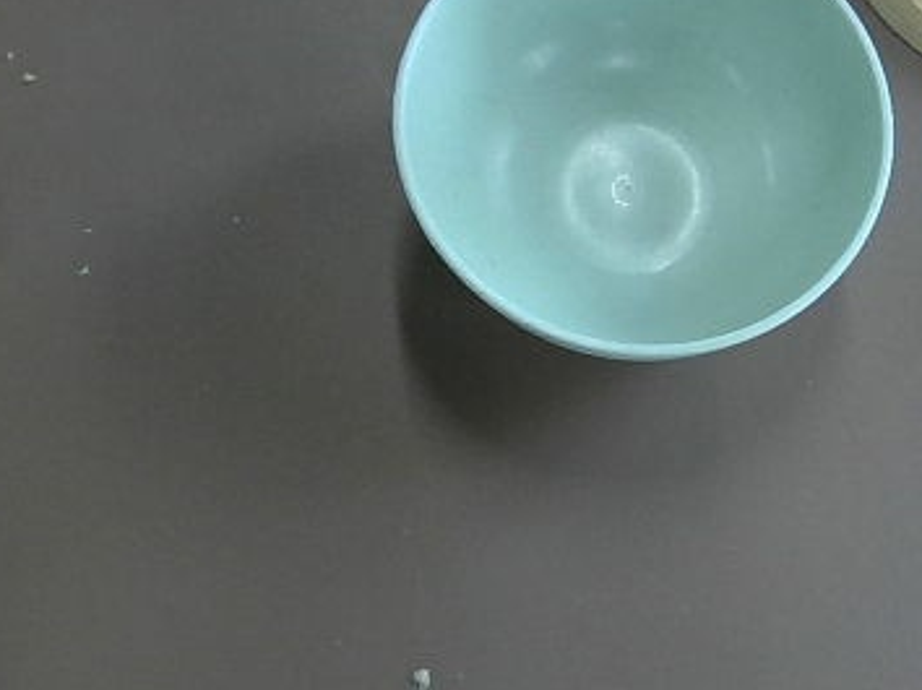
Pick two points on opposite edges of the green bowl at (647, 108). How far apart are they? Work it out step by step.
True size ≈ 13.3 cm
Edges: (394, 128), (892, 128)
Size in pixels = 892 − 394 = 498 px
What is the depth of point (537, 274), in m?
0.343
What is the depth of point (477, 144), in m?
0.348
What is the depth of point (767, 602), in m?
0.344
